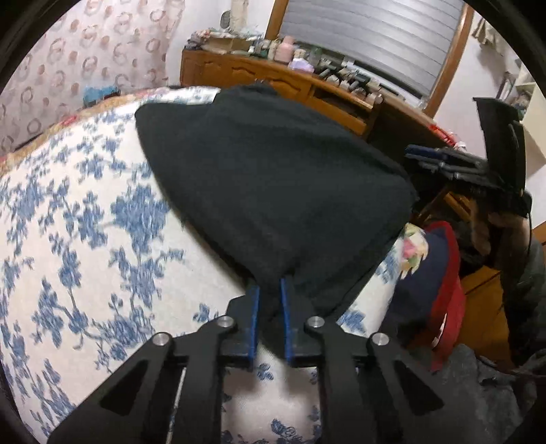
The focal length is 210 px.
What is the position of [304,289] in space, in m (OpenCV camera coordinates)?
(0.022, 0.040, 0.129)

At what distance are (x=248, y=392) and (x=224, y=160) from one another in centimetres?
17.8

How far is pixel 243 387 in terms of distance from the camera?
0.09m

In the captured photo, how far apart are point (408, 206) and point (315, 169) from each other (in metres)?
0.12

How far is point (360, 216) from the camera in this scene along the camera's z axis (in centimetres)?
16.9

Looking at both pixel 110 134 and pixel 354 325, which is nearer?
pixel 354 325

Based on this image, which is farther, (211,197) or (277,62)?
(277,62)

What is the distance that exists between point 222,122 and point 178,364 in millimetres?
227

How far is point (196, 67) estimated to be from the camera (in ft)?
4.74

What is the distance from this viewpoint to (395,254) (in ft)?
0.61

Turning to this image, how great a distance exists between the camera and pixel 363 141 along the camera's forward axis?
22.9cm

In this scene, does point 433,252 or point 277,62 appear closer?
point 433,252

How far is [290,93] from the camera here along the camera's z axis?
110.3 centimetres

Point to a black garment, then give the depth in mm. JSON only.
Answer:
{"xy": [273, 178], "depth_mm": 173}

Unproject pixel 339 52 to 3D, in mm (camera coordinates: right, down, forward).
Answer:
(521, -1325, 1116)

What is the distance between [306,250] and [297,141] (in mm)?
120

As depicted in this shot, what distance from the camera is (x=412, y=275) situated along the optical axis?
18.36 inches

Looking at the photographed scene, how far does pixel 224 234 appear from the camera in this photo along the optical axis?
0.449 feet
